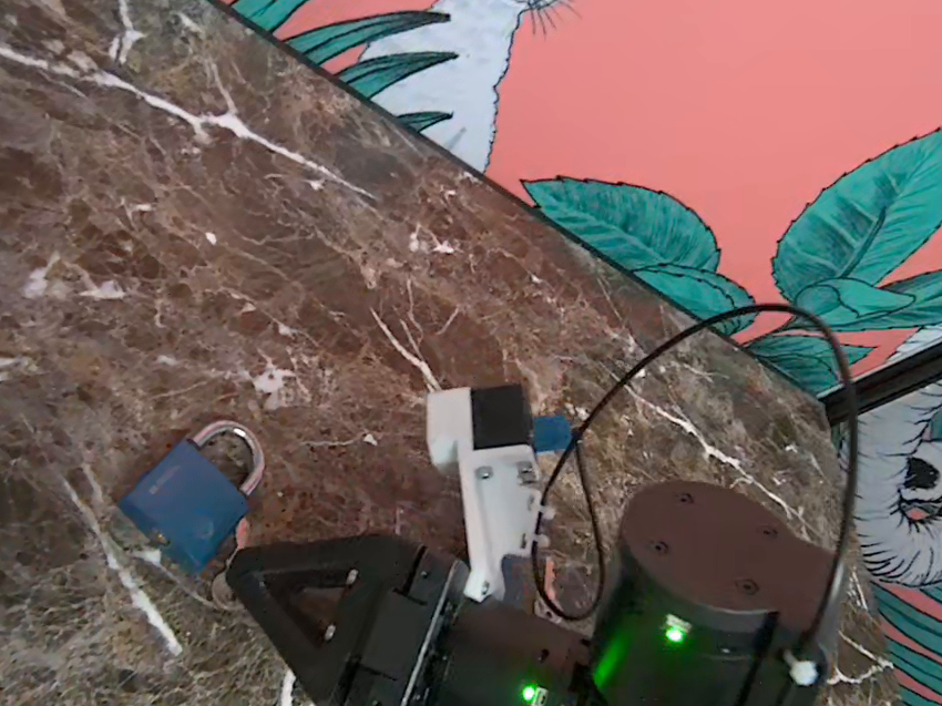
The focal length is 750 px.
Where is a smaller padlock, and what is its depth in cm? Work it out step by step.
Position in the image: (186, 505)
Opposite edges: (167, 454), (239, 525)
Size in the image = √((239 − 167)² + (525 − 454)²) = 101 px
Physical size ≈ 4.3 cm
Distance = focal length × physical size ÷ size in the image = 750 × 4.3 ÷ 101 = 31.9 cm
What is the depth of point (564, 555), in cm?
50.7
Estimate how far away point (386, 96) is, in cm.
58.9
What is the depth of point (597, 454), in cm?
57.5
